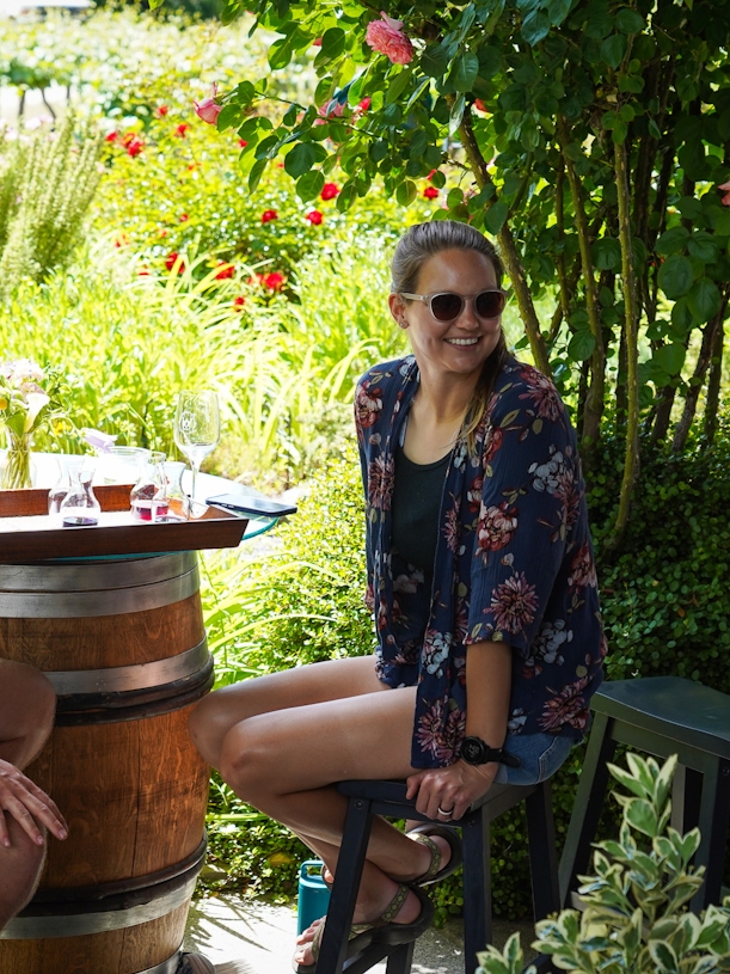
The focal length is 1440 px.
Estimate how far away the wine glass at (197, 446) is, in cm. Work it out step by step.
Endpoints: (197, 391), (197, 516)
Physical size ≈ 24.0 cm
Size in pixels = 516 − 391 = 125 px
Distance = focal length × physical size ÷ size in pixels = 1440 × 24.0 ÷ 125 = 276.5 cm
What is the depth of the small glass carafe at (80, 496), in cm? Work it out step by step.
Endpoints: (80, 466), (80, 526)
Physical size ≈ 11.1 cm
Size in pixels = 526 − 466 = 60 px
Distance = focal length × physical size ÷ size in pixels = 1440 × 11.1 ÷ 60 = 266.4 cm
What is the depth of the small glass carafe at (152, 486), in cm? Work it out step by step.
Endpoints: (153, 451), (152, 520)
Physical size ≈ 12.6 cm
Size in pixels = √((153 − 152)² + (520 − 451)²) = 69 px
Distance = focal length × physical size ÷ size in pixels = 1440 × 12.6 ÷ 69 = 263.0 cm
